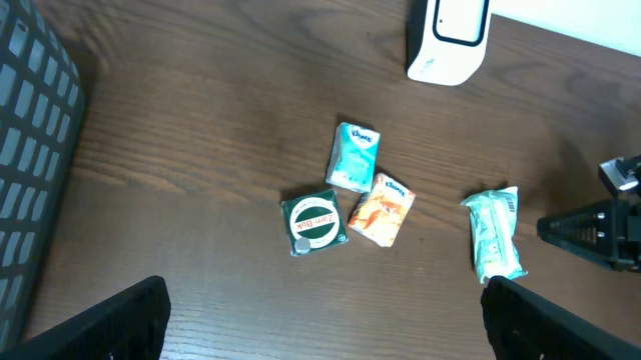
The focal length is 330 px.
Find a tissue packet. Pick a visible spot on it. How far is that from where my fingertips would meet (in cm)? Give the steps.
Where the fingertips would meet: pixel (320, 295), depth ≈ 9.5 cm
Tissue packet: pixel (353, 161), depth ≈ 37.5 cm
Ahead = object depth − fingertip depth = 37.5 − 9.5 = 28.0 cm
Right of the fingertips ≈ 3.5 cm
Down from the fingertips ≈ -5.6 cm
Distance = √(ahead² + right² + down²) = √(28.0² + 3.5² + (-5.6)²) = 28.8 cm
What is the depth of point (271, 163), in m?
0.389
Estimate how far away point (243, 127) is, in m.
0.390
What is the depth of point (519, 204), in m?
0.456
